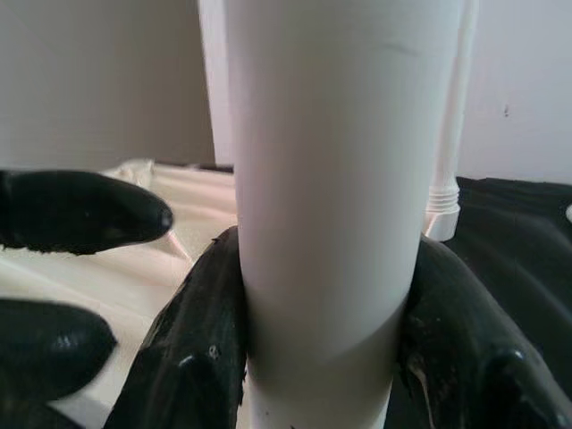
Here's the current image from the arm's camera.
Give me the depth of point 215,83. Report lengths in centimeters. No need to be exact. 64 cm
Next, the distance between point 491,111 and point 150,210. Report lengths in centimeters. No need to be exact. 49 cm
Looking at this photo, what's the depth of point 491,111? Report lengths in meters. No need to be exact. 0.48 m
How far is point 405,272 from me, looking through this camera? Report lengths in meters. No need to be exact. 0.06 m
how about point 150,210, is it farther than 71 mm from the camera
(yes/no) yes
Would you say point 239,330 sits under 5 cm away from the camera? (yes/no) no
